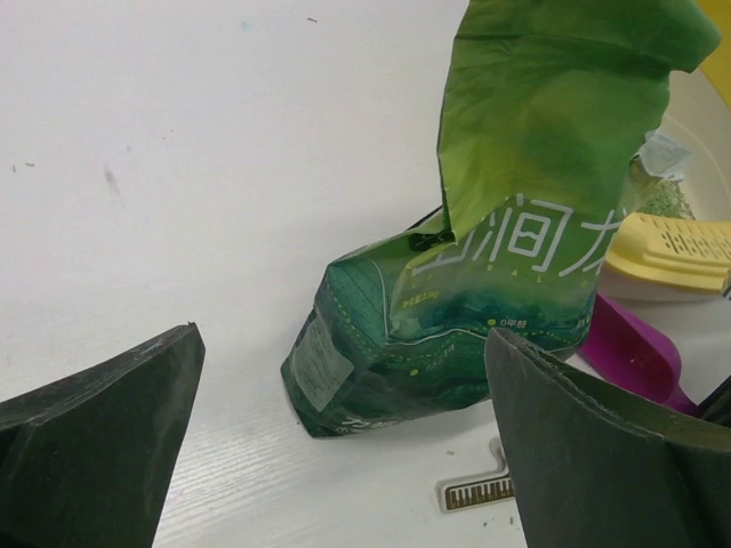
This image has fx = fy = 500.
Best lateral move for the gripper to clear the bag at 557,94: left.
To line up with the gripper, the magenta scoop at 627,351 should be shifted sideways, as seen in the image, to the left.
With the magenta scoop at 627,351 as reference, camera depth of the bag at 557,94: closer.
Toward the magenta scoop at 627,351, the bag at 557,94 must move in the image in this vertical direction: down.
